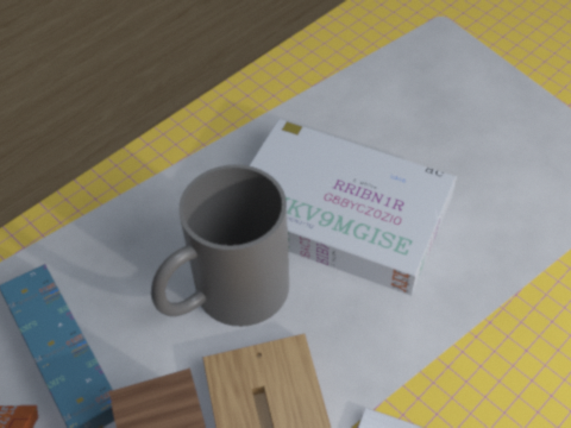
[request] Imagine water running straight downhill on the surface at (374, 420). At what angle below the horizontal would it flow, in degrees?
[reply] 0 degrees
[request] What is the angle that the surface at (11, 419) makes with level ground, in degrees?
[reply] 33 degrees
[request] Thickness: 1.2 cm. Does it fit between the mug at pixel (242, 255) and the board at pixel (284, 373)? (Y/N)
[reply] Y
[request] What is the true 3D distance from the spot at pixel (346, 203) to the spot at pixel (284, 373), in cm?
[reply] 14.7 cm
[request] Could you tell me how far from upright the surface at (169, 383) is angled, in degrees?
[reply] 90 degrees
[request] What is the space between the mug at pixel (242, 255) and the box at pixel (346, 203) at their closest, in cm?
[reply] 0.6 cm
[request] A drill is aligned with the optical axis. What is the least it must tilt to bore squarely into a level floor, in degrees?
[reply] 37 degrees
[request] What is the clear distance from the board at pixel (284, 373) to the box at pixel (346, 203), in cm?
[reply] 6.8 cm
